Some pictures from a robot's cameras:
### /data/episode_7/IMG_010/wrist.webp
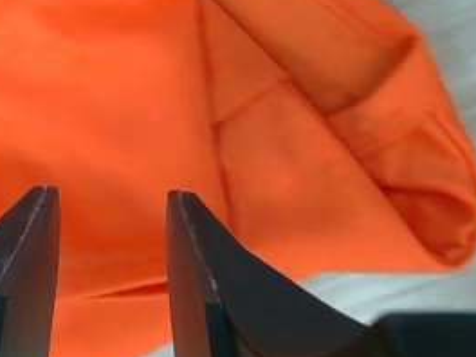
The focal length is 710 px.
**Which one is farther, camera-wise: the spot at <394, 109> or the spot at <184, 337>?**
The spot at <394, 109>.

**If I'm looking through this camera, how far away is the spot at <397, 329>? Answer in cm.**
3.8 cm.

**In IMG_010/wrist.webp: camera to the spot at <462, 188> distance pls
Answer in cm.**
21.2 cm.

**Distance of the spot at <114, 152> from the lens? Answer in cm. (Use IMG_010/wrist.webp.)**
23.7 cm.

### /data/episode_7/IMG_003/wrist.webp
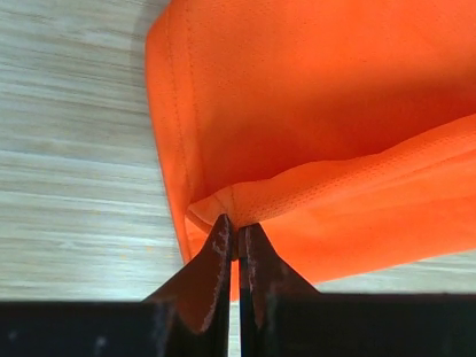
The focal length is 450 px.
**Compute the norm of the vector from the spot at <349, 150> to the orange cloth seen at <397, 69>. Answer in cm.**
3.8 cm.

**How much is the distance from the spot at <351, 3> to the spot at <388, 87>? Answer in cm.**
3.9 cm.

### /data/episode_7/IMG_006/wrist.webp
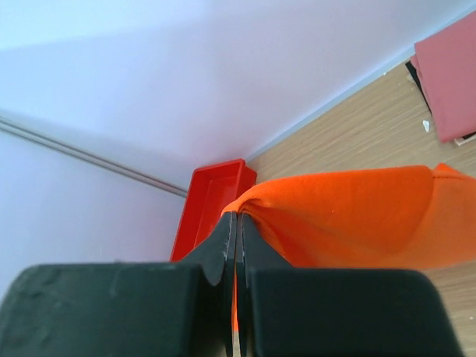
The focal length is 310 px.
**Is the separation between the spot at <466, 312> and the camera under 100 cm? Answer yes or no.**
Yes.

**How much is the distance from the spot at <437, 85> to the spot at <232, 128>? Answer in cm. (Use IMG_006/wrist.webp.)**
55.0 cm.

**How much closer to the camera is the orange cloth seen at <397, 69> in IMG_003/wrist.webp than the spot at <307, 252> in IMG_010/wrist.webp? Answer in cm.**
4.4 cm.

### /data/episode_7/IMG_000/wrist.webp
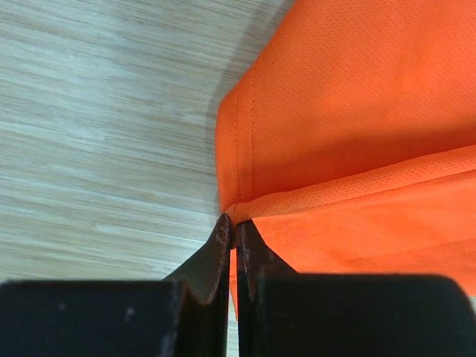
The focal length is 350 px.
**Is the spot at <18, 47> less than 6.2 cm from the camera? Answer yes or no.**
No.

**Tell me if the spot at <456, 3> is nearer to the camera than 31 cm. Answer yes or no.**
Yes.

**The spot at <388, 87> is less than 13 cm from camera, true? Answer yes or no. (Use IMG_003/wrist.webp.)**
No.

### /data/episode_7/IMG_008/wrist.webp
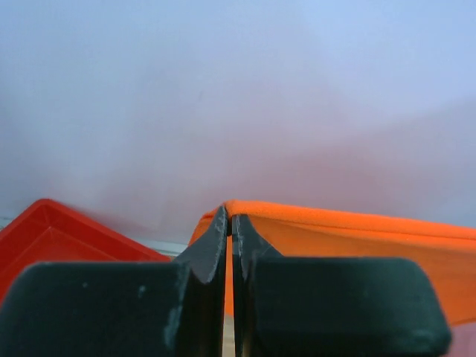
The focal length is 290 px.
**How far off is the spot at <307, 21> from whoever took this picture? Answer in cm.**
32.6 cm.

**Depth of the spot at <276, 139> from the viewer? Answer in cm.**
45.0 cm.

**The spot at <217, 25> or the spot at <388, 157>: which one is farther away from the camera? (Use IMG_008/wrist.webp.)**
The spot at <388, 157>.

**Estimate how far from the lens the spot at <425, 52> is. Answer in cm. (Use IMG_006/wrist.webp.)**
56.7 cm.

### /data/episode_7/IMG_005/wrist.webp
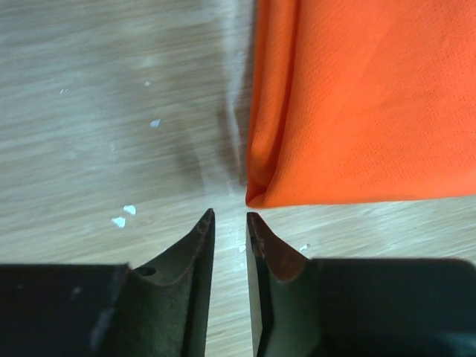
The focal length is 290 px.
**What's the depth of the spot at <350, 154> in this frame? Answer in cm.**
12.7 cm.

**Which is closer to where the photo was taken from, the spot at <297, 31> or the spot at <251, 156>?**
The spot at <297, 31>.

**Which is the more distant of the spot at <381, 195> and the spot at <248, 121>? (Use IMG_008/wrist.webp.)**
The spot at <381, 195>.

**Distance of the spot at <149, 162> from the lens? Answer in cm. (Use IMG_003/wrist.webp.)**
18.1 cm.

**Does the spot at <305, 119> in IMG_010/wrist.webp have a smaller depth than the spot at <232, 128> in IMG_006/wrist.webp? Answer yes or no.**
Yes.

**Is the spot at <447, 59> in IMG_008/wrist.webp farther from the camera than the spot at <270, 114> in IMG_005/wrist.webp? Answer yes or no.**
Yes.

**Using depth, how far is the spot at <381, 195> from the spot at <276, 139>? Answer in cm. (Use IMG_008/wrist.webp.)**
25.2 cm.

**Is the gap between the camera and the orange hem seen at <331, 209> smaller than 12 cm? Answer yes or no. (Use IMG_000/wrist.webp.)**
No.

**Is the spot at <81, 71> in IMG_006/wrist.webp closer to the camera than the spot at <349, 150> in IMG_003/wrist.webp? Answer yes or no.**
No.

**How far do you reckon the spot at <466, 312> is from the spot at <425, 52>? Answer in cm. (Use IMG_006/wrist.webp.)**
45.7 cm.

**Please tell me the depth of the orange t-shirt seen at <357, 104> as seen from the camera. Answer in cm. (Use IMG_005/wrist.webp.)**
11.9 cm.

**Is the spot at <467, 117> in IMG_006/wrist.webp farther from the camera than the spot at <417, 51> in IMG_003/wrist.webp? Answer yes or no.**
Yes.

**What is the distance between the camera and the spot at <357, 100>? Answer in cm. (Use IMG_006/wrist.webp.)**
75.3 cm.

